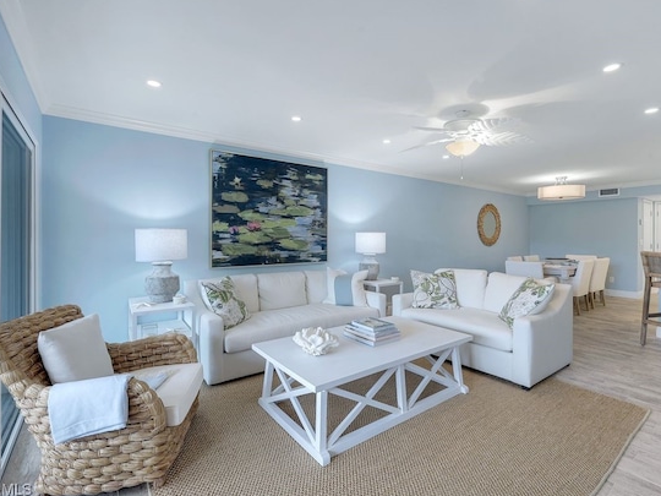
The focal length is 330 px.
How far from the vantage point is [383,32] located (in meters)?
1.81

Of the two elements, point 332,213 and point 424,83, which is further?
point 332,213

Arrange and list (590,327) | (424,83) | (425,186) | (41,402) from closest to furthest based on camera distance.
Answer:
(41,402), (424,83), (590,327), (425,186)

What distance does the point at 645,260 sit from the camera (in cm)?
354

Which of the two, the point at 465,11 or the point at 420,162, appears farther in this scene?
the point at 420,162

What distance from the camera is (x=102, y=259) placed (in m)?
3.09

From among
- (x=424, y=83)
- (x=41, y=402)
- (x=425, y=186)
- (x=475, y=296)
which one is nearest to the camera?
(x=41, y=402)

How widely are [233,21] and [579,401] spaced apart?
3.33 m

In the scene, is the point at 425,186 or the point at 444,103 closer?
the point at 444,103

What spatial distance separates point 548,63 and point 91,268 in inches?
155

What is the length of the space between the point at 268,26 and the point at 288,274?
2.51 metres

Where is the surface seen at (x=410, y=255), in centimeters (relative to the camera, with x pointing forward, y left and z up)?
(556, -137, -12)

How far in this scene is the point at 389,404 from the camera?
2.34 m

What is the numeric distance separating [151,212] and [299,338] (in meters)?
2.13

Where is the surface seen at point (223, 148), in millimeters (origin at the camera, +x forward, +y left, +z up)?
(3698, 1187, 1108)

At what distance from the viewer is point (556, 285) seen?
2950 millimetres

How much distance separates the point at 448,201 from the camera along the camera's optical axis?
6186 mm

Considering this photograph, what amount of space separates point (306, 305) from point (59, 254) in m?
2.30

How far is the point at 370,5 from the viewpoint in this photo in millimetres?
1601

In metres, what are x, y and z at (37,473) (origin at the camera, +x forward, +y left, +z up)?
(1.75, 1.50, -1.15)

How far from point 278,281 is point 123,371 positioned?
1821mm

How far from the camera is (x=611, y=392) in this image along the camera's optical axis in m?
2.50

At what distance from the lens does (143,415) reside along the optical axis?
5.00 ft
